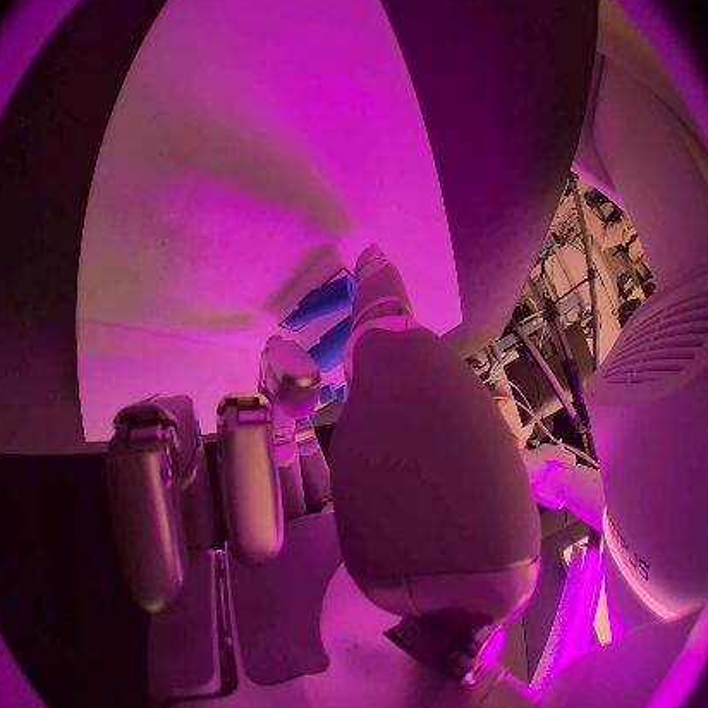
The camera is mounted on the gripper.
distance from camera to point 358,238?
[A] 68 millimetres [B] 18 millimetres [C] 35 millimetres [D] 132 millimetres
[D]
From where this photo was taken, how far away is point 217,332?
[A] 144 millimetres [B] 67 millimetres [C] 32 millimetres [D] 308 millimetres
[A]
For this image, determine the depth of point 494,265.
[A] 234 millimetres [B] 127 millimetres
[A]
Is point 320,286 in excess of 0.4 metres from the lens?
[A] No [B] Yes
[A]
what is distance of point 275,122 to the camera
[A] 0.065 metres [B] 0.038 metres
[A]
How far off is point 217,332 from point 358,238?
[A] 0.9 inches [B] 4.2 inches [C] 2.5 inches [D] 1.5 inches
[B]
